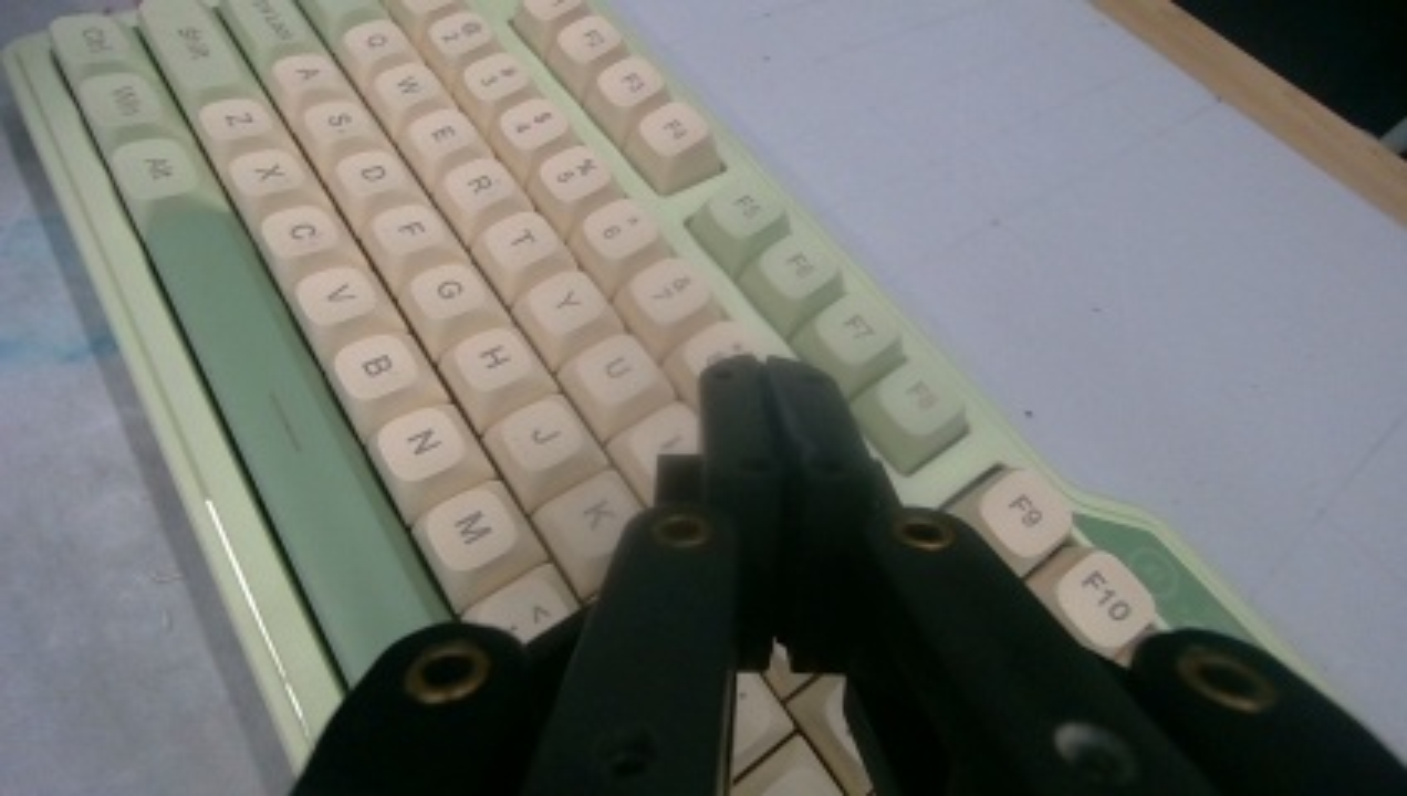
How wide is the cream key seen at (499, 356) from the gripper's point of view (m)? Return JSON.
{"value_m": 0.016}
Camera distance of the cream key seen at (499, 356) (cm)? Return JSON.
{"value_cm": 13.9}
